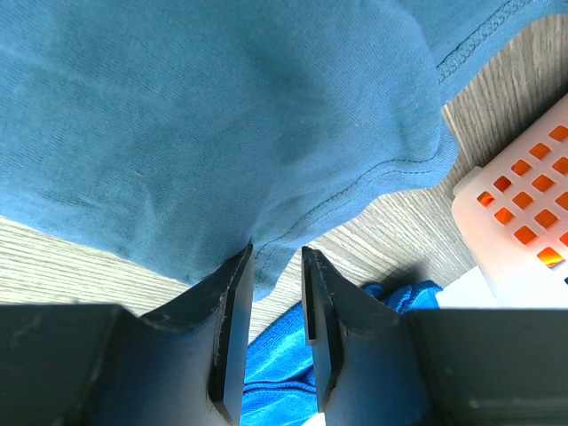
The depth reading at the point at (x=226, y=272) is 10.8 cm.
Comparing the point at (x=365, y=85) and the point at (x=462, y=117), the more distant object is the point at (x=462, y=117).
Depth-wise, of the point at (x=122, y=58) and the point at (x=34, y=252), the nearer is the point at (x=122, y=58).
